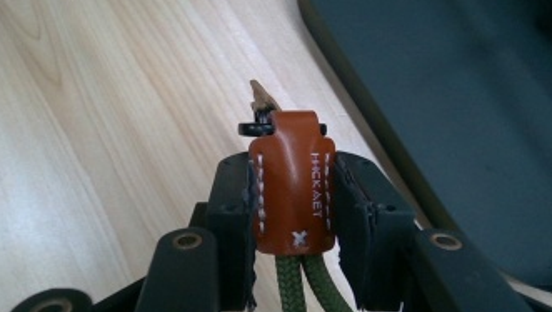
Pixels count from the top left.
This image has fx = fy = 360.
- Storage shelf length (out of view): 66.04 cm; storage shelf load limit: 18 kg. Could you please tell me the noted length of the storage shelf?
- 66.04 cm
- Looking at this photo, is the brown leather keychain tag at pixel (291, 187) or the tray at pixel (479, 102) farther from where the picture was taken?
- Farther: the tray
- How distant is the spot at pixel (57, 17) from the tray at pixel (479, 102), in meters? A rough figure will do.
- It comes to 0.30 m.
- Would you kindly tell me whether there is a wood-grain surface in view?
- Yes, there is a light wood-grain surface in view.
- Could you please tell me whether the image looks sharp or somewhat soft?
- The image looks somewhat soft and a little grainy.
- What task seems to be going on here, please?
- Gripping a leather item
